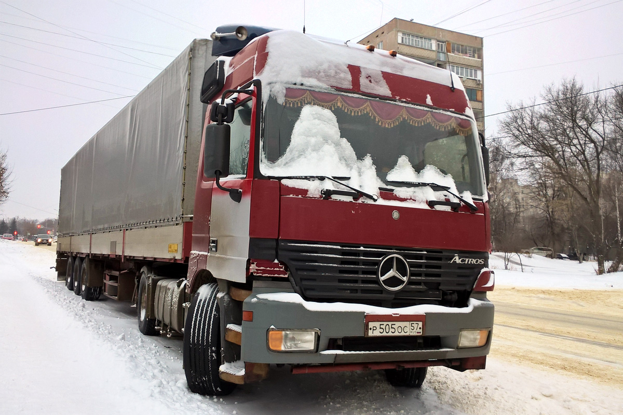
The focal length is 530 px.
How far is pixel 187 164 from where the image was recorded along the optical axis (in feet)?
19.7

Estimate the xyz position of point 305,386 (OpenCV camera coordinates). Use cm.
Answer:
(-6, 177, 520)

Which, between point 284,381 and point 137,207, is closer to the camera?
point 284,381

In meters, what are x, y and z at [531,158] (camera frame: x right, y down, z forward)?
(14.77, -3.30, 35.28)

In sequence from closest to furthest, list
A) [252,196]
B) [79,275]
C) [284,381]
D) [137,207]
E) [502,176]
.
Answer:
[252,196] → [284,381] → [137,207] → [79,275] → [502,176]

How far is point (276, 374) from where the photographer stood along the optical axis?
5.64m

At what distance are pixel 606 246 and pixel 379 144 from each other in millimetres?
28910

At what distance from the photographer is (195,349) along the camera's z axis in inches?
177

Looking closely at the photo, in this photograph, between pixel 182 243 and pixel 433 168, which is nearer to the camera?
pixel 433 168

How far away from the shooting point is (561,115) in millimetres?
32375

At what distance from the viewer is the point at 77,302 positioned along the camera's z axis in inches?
441

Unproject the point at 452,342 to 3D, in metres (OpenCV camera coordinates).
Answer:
(1.13, 1.08, 4.18)

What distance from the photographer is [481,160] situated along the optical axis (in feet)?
16.3

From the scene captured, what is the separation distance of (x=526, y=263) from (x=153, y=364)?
38.8 metres

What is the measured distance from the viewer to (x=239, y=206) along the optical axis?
4.10m

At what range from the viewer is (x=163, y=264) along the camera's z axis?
22.7ft

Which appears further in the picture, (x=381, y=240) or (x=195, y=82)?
(x=195, y=82)

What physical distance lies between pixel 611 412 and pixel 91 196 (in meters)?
10.2

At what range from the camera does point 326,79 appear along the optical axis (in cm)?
441

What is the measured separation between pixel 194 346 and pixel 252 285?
39.4 inches

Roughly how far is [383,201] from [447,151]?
993 millimetres

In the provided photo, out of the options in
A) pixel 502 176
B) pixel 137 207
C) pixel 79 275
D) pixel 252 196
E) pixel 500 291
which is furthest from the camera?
pixel 502 176

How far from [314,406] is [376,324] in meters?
1.17
